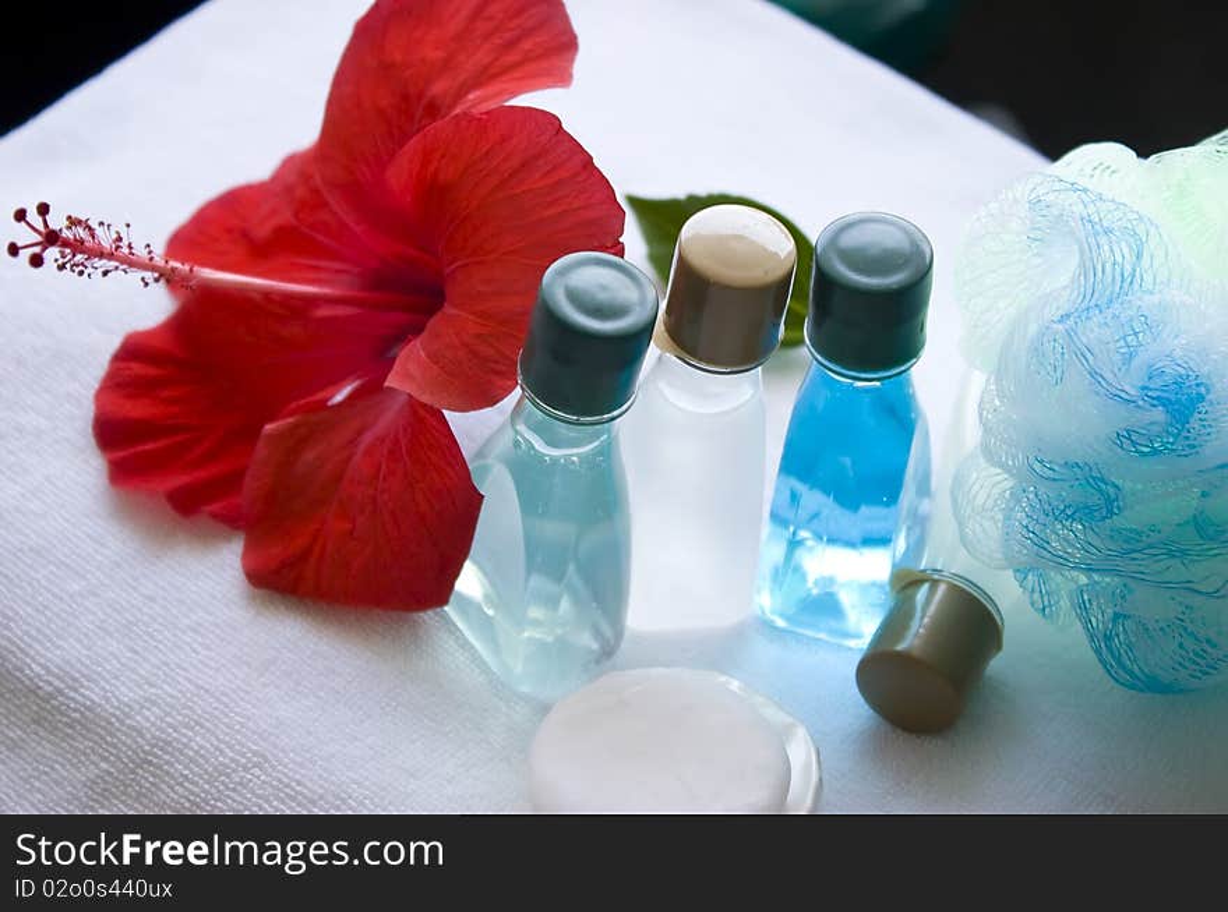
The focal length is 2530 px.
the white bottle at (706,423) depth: 41 cm.
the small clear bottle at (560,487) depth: 41 cm.
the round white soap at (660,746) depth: 40 cm.
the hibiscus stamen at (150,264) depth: 42 cm.
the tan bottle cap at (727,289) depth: 38 cm.
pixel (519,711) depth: 42 cm.
